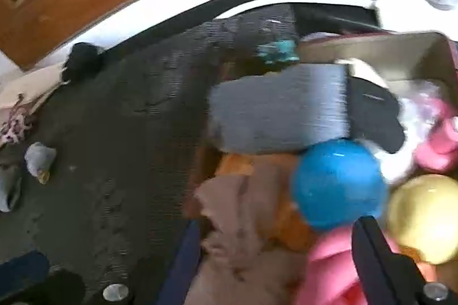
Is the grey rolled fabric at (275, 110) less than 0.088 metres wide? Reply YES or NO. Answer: YES
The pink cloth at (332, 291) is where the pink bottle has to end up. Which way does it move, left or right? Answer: left
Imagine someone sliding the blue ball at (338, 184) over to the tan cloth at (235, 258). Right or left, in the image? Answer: left
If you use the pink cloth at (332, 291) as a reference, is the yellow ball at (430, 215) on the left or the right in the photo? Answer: right
